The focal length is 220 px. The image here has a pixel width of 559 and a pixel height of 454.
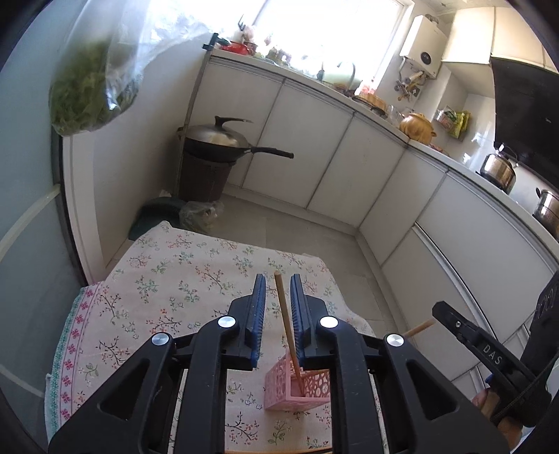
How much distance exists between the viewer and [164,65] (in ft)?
1.512

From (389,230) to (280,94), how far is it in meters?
0.921

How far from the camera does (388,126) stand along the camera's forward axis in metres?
0.999

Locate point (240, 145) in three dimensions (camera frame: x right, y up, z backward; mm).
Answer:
(-157, 338, -820)

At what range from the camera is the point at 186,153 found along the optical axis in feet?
2.628

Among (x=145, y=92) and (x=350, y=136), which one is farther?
(x=350, y=136)

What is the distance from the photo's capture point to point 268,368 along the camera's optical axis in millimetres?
301

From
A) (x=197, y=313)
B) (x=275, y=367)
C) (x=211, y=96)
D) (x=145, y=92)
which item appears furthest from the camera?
(x=211, y=96)

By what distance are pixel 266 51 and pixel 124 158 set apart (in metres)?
1.318

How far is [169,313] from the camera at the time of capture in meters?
0.312

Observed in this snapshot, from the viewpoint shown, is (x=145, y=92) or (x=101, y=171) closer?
(x=101, y=171)

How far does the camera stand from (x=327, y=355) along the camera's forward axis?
6.5 cm

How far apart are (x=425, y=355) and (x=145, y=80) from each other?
4.492 feet

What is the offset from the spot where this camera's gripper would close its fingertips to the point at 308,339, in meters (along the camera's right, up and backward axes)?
(0.011, -0.007, 0.057)

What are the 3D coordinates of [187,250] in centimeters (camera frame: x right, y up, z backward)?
(-19.9, -4.7, -43.4)

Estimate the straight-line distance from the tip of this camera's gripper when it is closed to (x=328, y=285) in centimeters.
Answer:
42.7

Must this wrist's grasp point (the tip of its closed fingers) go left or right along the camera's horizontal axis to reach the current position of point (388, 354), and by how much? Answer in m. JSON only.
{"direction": "right", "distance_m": 0.039}

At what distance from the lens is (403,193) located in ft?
3.428

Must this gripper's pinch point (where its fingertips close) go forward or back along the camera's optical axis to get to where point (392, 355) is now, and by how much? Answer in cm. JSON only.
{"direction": "back", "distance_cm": 7.3}

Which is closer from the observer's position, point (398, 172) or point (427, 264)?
point (427, 264)

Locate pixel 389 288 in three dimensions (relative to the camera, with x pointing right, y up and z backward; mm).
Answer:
(569, -309, -982)

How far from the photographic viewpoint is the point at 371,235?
1.243 metres

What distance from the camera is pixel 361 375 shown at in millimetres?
51

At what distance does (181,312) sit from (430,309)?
35.30 inches

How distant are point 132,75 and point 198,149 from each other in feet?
2.341

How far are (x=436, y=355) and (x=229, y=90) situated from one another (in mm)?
1477

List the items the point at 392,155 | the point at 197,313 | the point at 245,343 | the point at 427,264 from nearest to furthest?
the point at 245,343 < the point at 197,313 < the point at 427,264 < the point at 392,155
